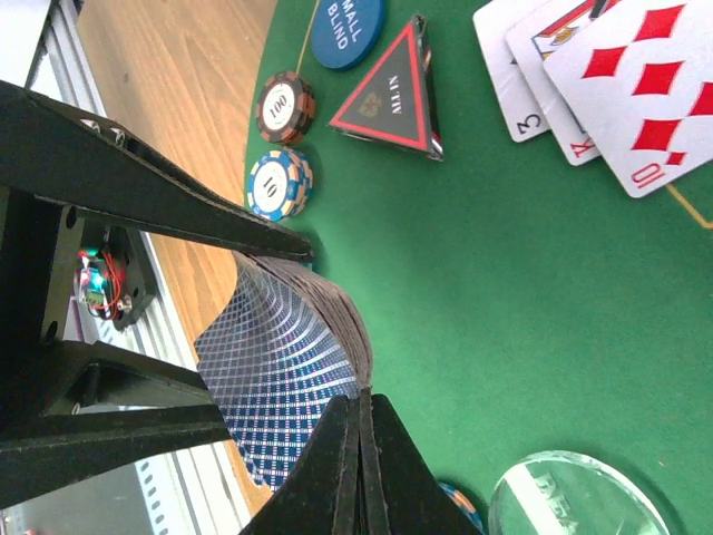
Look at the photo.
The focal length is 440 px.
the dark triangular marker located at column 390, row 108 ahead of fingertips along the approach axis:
14 centimeters.
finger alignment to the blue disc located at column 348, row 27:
Left 1 centimeter, up 9 centimeters.
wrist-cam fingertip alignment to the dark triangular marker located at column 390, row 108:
Right 1 centimeter, up 5 centimeters.
